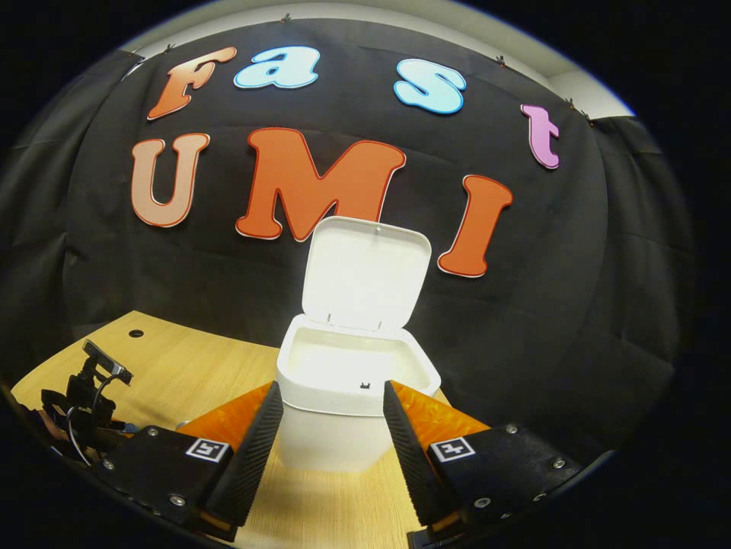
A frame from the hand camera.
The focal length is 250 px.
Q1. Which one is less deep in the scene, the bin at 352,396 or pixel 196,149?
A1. the bin at 352,396

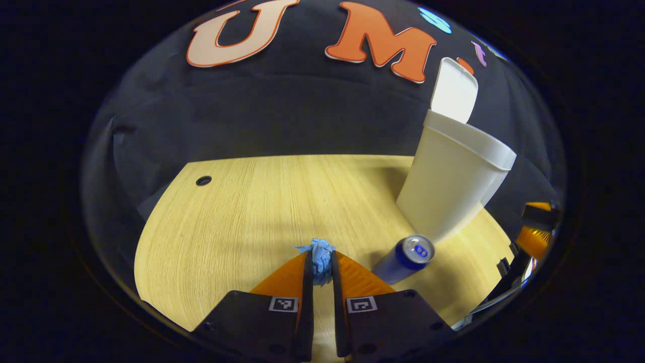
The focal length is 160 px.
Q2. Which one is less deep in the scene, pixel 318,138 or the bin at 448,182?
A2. the bin at 448,182

